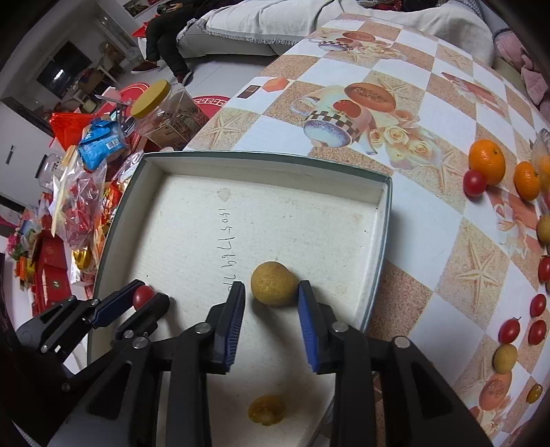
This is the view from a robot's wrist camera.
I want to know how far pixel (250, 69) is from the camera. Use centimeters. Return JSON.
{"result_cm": 107.9}
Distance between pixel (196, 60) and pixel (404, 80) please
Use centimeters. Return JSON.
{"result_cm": 210.0}
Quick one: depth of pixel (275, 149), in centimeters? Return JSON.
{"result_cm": 16.7}
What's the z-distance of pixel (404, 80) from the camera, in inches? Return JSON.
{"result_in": 5.9}
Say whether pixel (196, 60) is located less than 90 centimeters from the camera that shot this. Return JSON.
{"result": false}
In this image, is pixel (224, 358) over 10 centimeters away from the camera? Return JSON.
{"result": false}
